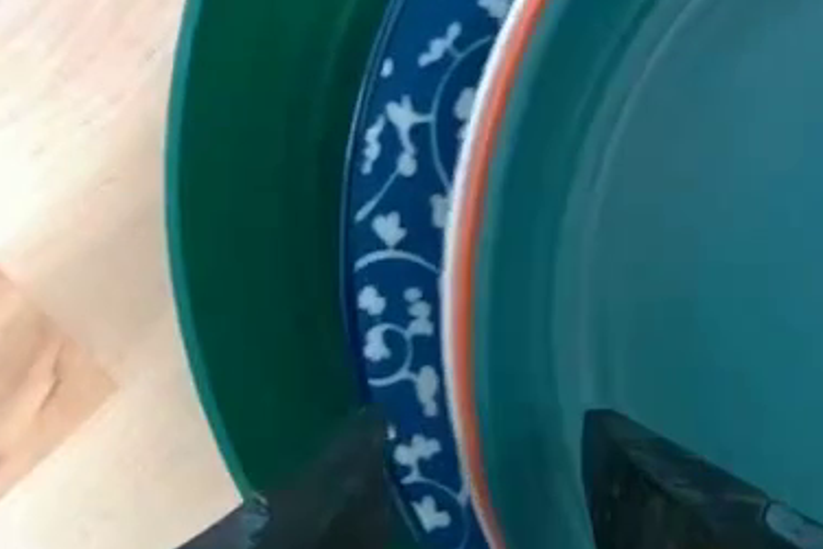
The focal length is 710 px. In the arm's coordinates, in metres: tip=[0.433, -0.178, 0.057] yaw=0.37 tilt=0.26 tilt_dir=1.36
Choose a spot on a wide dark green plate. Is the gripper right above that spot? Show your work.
Wide dark green plate: pixel (265, 197)
Where the gripper would land: (489, 436)
Offset right in the picture ≈ -0.035 m
Offset up in the picture ≈ 0.037 m
Picture right, in the arm's axes = (cos(yaw), sin(yaw)) = (cos(0.37), sin(0.37)) = (0.932, 0.362)
Picture up, in the arm's axes = (-sin(yaw), cos(yaw)) = (-0.362, 0.932)
Move = offset right * picture right + offset up * picture up = -0.035 * (0.932, 0.362) + 0.037 * (-0.362, 0.932) = (-0.046, 0.022) m
Goal = tip + move = (0.433, -0.178) + (-0.046, 0.022) = (0.387, -0.156) m
Distance to move = sqrt((-0.046)^2 + 0.022^2) = 0.051 m
Lined up (within 0.02 m)? 0.051 >= 0.02, so no
